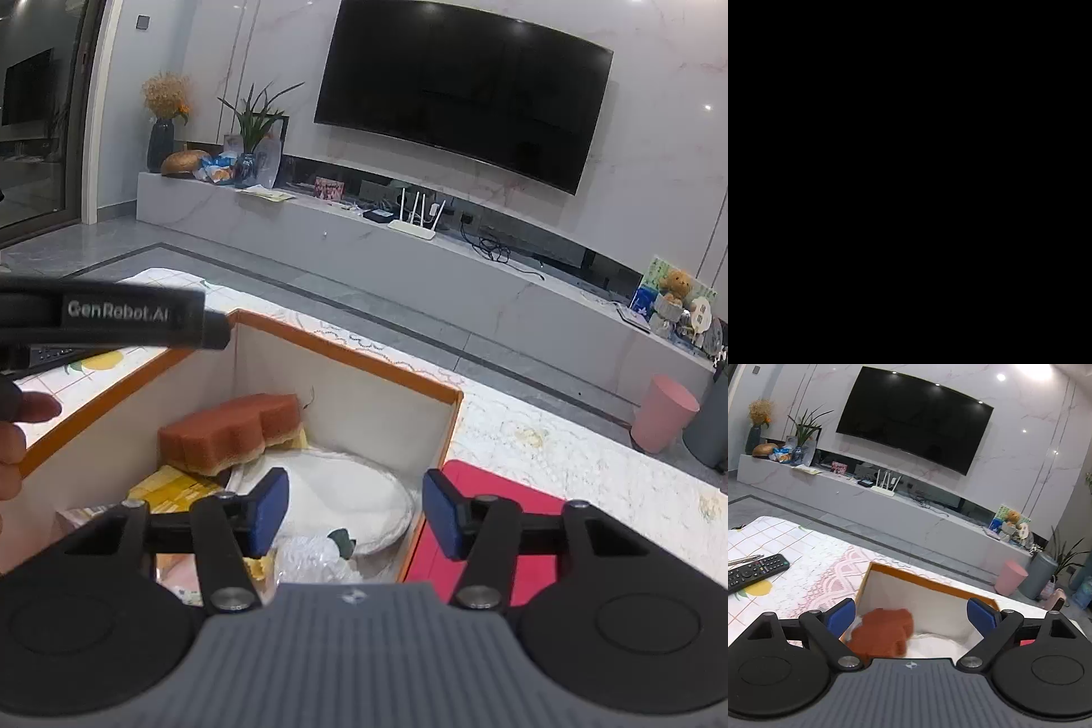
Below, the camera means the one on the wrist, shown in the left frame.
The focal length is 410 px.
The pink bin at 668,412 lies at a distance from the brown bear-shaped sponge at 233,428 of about 143.0 cm.
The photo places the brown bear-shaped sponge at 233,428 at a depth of 30.4 cm.
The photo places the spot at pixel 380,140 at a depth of 174.8 cm.
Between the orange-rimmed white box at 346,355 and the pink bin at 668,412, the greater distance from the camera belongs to the pink bin.
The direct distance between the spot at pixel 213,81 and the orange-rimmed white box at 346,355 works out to 238.9 cm.
